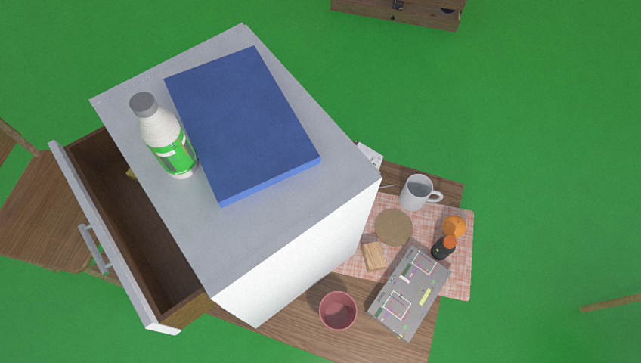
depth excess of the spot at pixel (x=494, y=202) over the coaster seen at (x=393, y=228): 98 centimetres
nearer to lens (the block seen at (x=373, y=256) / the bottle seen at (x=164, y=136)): the bottle
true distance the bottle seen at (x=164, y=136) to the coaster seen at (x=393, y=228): 70 centimetres
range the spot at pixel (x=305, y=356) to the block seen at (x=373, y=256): 94 centimetres
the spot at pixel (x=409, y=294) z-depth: 95 centimetres
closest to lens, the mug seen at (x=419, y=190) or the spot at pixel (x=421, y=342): the spot at pixel (x=421, y=342)
